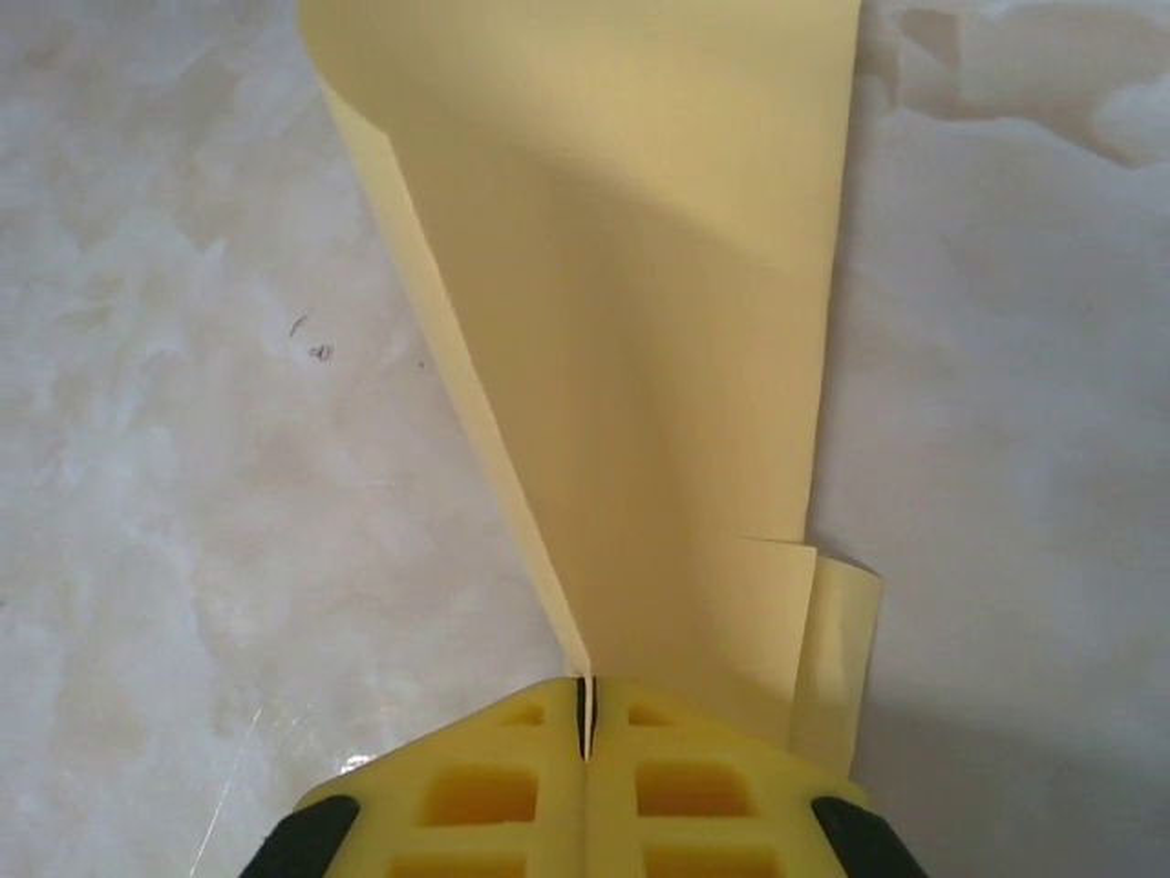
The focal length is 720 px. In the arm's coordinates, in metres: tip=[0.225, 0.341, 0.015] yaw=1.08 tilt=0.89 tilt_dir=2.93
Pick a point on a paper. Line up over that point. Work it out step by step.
Paper: pixel (604, 182)
Spot straight below the gripper: (602, 719)
Offset right in the image ≈ 0.003 m
Offset up in the image ≈ 0.086 m
Image right, in the arm's axes = (cos(yaw), sin(yaw)) = (cos(1.08), sin(1.08)) = (0.471, 0.882)
Image up, in the arm's axes = (-sin(yaw), cos(yaw)) = (-0.882, 0.471)
Move = offset right × image right + offset up × image up = 0.003 × (0.471, 0.882) + 0.086 × (-0.882, 0.471) = (-0.074, 0.043) m
Target = tip + move = (0.225, 0.341) + (-0.074, 0.043) = (0.151, 0.384) m
Length of the move = √((-0.074)² + 0.043²) = 0.086 m
Lined up already (within 0.02 m)? 0.086 ≥ 0.02, so no
